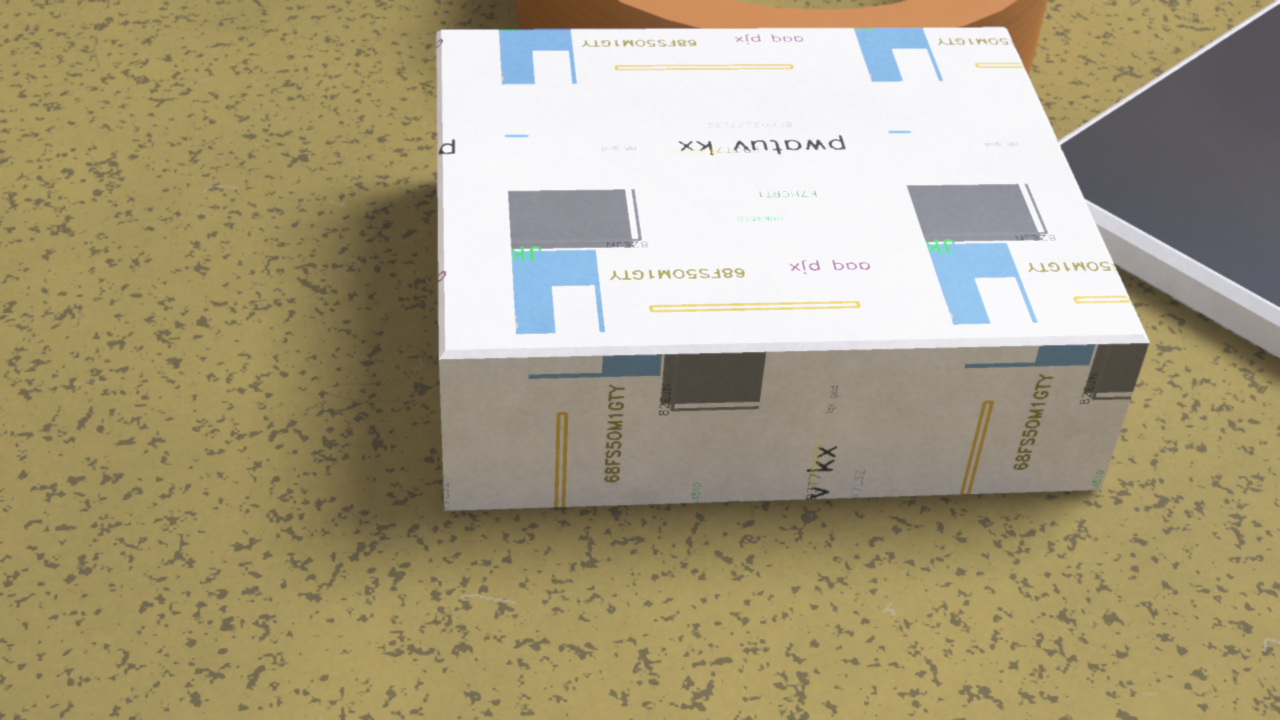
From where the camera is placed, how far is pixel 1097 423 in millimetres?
229

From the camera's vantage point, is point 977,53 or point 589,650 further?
point 977,53

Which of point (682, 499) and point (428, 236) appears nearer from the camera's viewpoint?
point (682, 499)

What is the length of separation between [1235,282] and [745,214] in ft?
0.263

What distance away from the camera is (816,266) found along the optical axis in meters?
0.227

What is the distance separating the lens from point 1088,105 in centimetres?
31.0

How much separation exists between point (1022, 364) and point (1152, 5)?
0.473 feet

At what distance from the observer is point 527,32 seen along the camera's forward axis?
0.869 feet

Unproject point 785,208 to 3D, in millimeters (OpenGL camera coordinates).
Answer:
(20, 20, -235)

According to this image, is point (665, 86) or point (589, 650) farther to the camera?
point (665, 86)

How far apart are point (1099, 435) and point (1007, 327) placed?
2.3 cm

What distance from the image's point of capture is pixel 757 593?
0.222m

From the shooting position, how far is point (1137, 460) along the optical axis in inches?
9.60

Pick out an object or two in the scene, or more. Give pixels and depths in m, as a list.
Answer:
- box (765,271): 0.225 m

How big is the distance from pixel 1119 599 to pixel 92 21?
20.5 cm

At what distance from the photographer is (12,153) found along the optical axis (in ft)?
0.929

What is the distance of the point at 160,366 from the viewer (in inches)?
9.76

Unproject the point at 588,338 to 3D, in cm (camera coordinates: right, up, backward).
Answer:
(-0.6, 0.3, -21.4)
